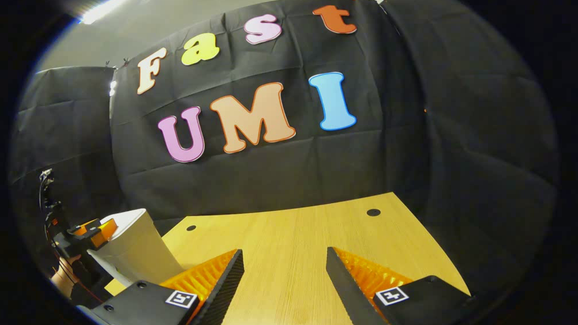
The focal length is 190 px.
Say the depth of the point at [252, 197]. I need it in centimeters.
The camera sees the point at [252, 197] at a depth of 104.4 centimeters.

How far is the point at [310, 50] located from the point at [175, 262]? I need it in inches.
The straight-line distance between the point at [310, 50] and the point at [175, 262] is 49.2 inches.

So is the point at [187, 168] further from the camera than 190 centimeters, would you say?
no

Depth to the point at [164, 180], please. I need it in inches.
The point at [164, 180] has a depth from the camera of 42.6 inches.

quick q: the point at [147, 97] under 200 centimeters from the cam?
yes

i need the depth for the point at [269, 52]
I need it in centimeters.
The point at [269, 52] sits 86.9 centimeters from the camera.

